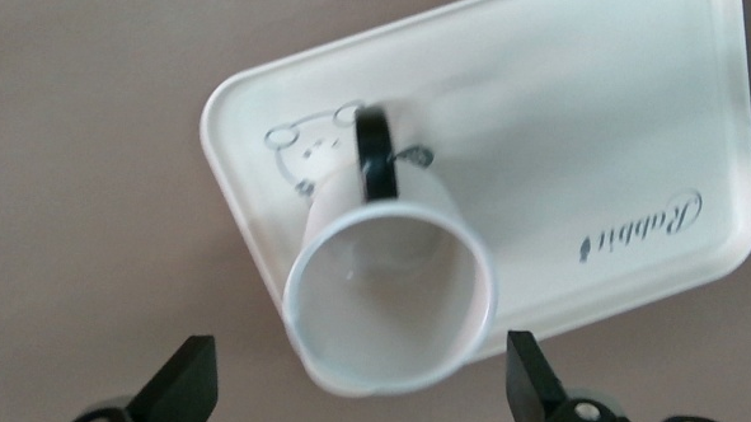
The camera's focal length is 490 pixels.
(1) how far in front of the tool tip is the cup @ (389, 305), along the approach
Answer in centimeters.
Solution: The gripper's remaining advance to be level with the cup @ (389, 305) is 11.9 cm.
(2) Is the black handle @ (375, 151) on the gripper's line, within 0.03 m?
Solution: no
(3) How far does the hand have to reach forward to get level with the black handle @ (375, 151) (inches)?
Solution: Along the tool axis, the black handle @ (375, 151) sits beyond the tool tip by 2.2 in.
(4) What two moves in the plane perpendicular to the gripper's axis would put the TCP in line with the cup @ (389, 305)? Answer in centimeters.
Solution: The alignment correction needed for the cup @ (389, 305) in the gripper's frame is 0.7 cm right and 3.4 cm down.
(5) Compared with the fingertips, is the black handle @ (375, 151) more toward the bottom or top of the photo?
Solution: The black handle @ (375, 151) is nearer the top of the photo than the fingertips.
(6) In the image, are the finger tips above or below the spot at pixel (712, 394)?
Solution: In the image, the finger tips are above the spot at pixel (712, 394).
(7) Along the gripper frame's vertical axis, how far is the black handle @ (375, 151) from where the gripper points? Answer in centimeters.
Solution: The TCP, moving up or down in the gripper frame to center on the black handle @ (375, 151), needs to go 6.0 cm up.
